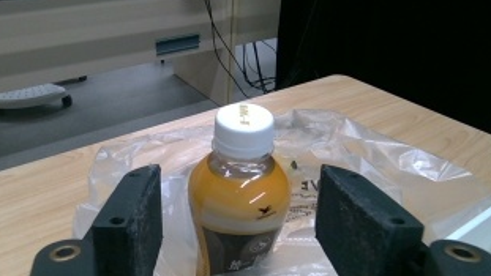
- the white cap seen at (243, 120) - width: 2.9 centimetres
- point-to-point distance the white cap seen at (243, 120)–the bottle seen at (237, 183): 3.2 centimetres
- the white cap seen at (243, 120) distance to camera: 16.8 centimetres
